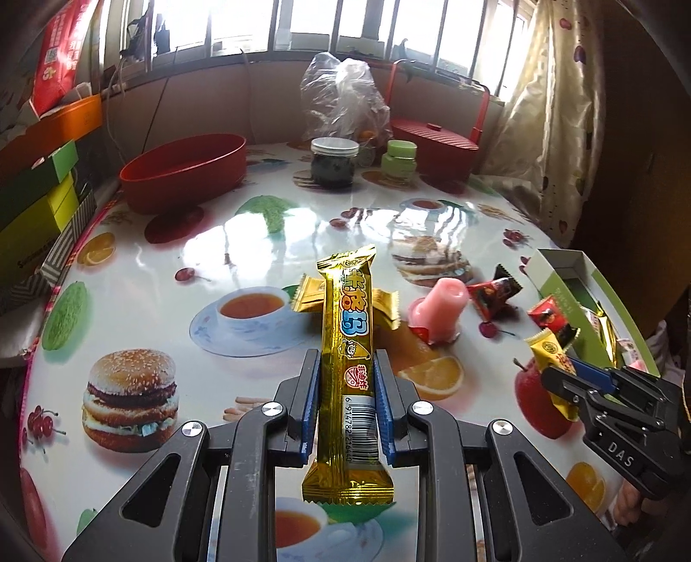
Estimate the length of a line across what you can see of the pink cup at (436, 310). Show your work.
Actual size ≈ 5.2 cm
Endpoints: (427, 342), (447, 277)
Size in pixels = √((447 − 427)² + (342 − 277)²) = 68 px
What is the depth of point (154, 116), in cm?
36.8
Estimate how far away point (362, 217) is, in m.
0.31
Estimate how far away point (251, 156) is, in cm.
43.6
